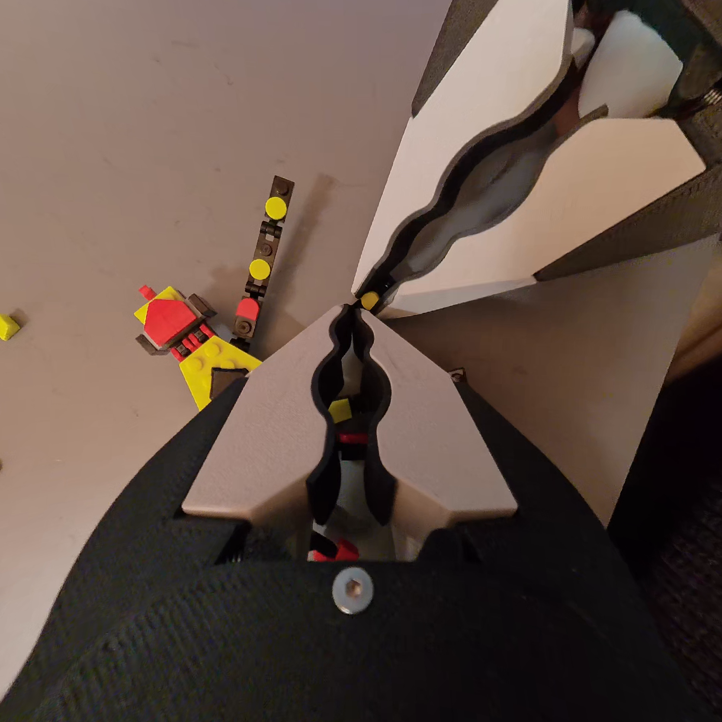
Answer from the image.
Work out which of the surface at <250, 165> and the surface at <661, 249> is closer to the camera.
the surface at <661, 249>
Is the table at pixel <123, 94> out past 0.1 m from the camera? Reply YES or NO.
YES
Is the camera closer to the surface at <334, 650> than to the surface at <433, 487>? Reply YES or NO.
YES
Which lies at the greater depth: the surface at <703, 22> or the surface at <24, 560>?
the surface at <24, 560>
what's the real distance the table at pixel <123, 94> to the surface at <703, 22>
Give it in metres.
0.205 m
